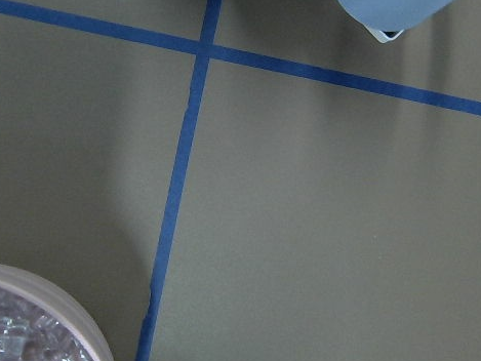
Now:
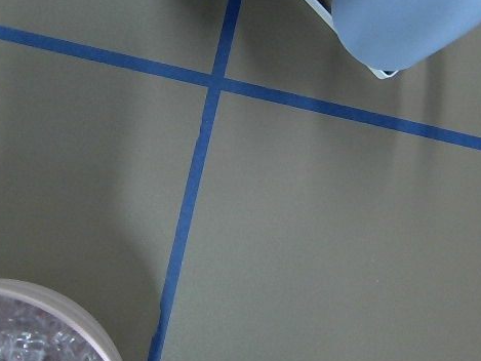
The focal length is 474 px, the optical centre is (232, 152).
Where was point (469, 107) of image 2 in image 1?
[477, 71]
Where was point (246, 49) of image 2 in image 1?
[236, 13]
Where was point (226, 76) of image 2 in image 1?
[215, 42]
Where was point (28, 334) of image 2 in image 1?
[9, 320]
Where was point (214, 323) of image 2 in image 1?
[208, 304]
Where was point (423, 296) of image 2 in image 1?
[427, 274]
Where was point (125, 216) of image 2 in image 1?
[110, 194]
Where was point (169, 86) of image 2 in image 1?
[154, 54]
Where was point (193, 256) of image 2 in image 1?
[183, 235]
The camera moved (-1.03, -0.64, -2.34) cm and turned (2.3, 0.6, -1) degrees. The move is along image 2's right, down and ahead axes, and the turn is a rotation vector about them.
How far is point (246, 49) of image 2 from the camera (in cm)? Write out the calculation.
In image 1: (236, 13)
Lens distortion: small
Without the rotation = (236, 13) rotated by (-2.3, -0.6, 1) degrees = (233, 33)
Disparity in y = 33 - 49 = -16 px
Pixels from centre = 33 - 152 = -119 px
Depth = (focal length * move down - pixels from centre * move ahead) / disparity = (474 * (-0.64) - (-119) * (-2.34)) / (-16) = (-303.36 - 278.46) / (-16) = -581.82 / (-16) = 36.4 cm
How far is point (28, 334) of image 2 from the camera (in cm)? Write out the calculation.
In image 1: (9, 320)
Lens distortion: small
Without the rotation = (9, 320) rotated by (-2.3, -0.6, 1) degrees = (-4, 339)
Disparity in x = -4 - 28 = -32 px
Pixels from centre = -4 - 232 = -236 px
Depth = (focal length * move right - pixels from centre * move ahead) / disparity = (474 * (-1.03) - (-236) * (-2.34)) / (-32) = (-488.22 - 552.24) / (-32) = -1040.46 / (-32) = 32.5 cm
